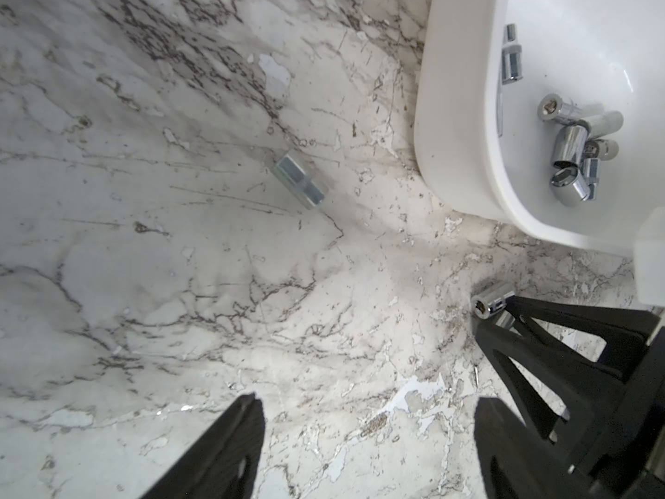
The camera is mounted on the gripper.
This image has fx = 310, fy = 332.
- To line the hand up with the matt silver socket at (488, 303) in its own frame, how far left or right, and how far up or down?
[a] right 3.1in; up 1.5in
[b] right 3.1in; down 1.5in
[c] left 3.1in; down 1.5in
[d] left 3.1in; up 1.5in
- [b]
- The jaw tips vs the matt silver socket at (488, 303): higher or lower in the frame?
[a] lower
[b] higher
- [a]
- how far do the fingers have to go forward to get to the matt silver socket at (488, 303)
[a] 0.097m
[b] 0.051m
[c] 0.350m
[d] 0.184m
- [a]
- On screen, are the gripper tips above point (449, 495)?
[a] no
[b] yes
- [b]
